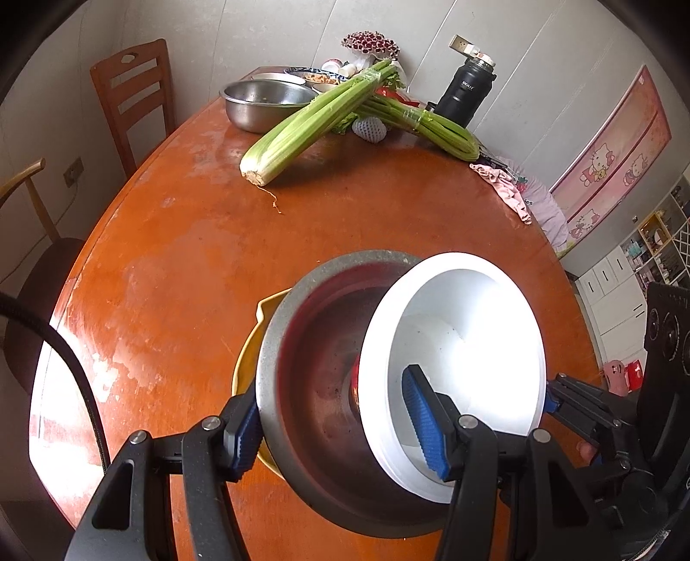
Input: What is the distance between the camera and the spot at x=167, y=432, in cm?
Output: 14.0 centimetres.
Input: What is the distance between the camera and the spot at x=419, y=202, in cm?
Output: 36.6 centimetres.
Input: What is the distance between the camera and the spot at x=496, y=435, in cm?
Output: 7.1 centimetres.
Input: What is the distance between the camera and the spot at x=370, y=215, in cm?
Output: 31.1 centimetres.
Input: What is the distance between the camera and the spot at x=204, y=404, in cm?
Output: 15.9 centimetres.
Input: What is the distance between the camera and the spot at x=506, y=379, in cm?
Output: 12.6 centimetres.
